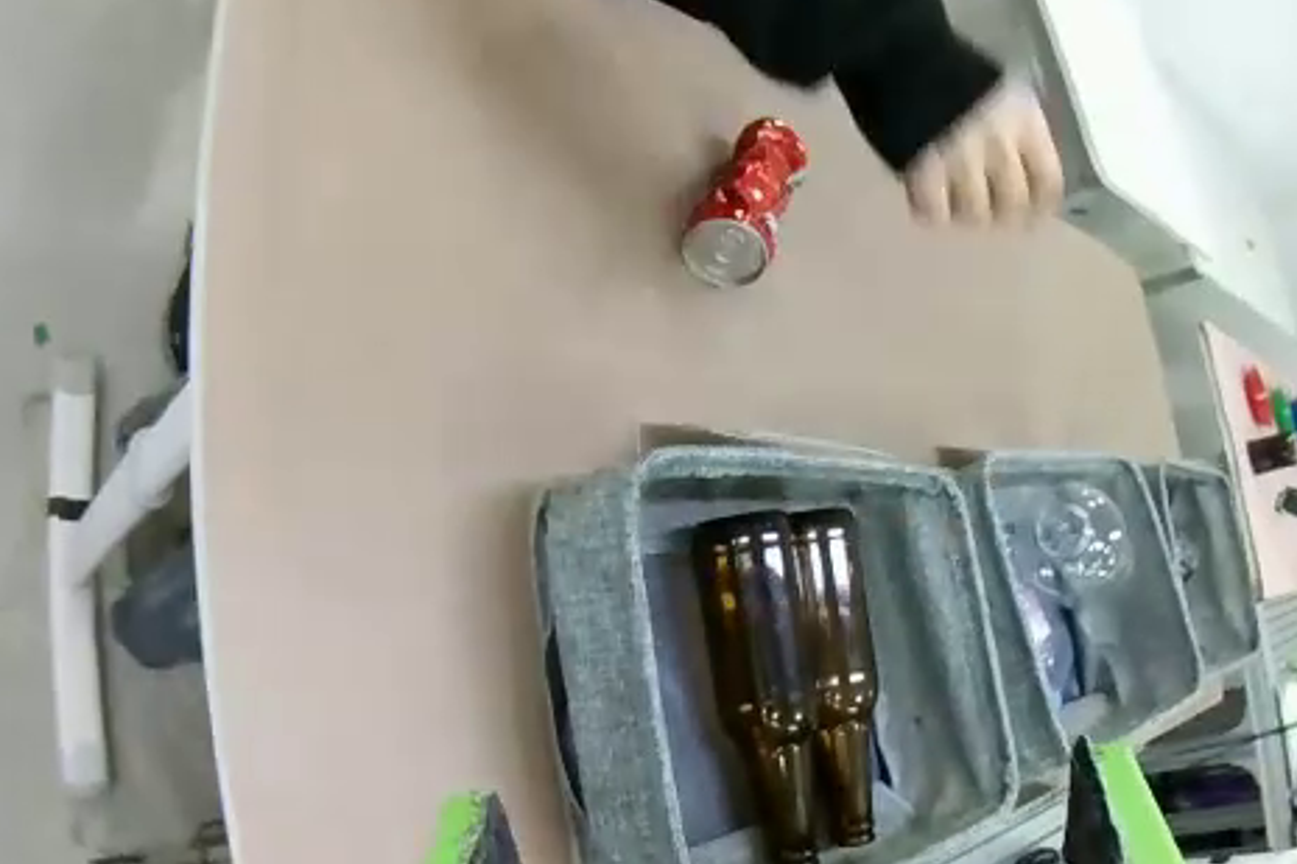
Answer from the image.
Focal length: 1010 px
Would you mind estimating how wide the red can @ (728, 244) is? I need it in centimetres. Format: JSON
=> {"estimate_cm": 4.5}
